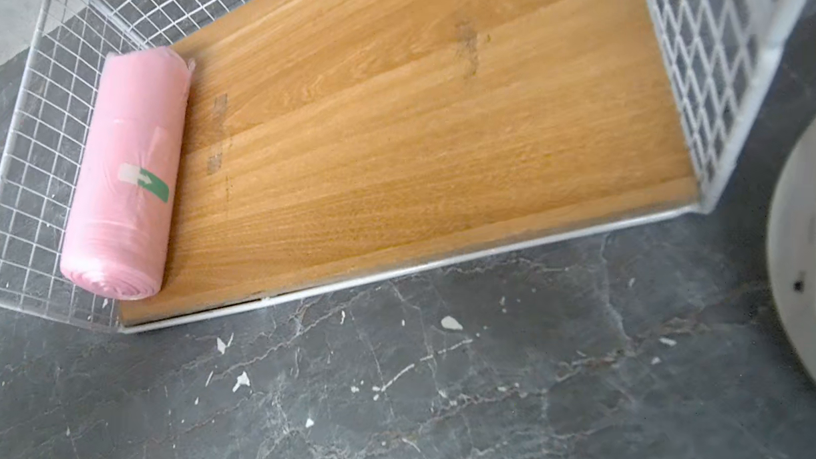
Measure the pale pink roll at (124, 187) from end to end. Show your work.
Real span ≈ 13.5 cm
Edge pixels: (106, 296), (149, 49)
Apparent span = sqrt((149 - 106)^2 + (296 - 49)^2) = 251 px
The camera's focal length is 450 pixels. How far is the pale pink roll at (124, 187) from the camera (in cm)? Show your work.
Depth = focal length * real span / apparent span = 450 * 13.5 / 251 = 24.2 cm
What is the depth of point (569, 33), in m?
0.181
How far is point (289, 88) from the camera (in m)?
0.251
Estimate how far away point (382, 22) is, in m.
0.231
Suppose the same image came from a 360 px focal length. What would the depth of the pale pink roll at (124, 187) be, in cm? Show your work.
Depth = focal length * real span / apparent span = 360 * 13.5 / 251 = 19.4 cm
